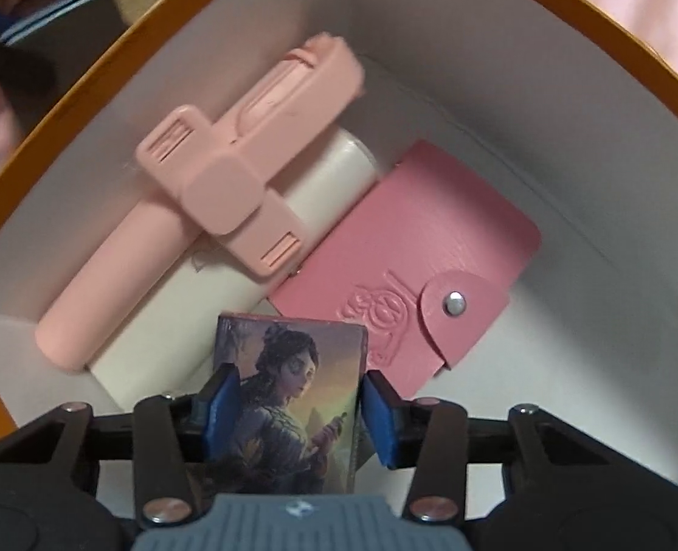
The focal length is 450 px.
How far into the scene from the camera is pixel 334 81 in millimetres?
167

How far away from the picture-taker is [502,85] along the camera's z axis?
16.0 cm

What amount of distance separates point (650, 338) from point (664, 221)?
0.064m

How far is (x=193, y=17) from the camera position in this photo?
0.135 metres

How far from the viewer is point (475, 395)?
0.191 meters

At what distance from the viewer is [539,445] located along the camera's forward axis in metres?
0.075

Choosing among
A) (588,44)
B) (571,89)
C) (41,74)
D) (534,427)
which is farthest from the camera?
(41,74)

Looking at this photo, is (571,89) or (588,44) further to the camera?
(571,89)

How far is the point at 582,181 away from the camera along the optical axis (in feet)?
0.594

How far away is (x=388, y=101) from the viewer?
8.31 inches

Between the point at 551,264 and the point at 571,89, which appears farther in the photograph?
the point at 551,264

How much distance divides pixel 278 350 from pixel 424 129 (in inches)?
5.24

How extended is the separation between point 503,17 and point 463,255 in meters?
0.100

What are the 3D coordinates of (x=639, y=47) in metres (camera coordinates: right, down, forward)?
(0.088, -0.064, 0.098)

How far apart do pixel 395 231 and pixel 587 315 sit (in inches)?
4.00

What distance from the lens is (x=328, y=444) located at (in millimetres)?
127

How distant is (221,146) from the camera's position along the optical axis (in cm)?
15.2

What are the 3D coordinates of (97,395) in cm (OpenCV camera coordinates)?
(-10.2, 5.2, 17.1)

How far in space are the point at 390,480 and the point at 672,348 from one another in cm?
15.8

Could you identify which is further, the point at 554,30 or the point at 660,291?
the point at 660,291

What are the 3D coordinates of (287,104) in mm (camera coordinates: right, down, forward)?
(-18, -62, 157)

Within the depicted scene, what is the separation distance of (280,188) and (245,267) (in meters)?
0.035

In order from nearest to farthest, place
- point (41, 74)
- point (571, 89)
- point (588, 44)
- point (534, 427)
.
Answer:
point (534, 427) → point (588, 44) → point (571, 89) → point (41, 74)
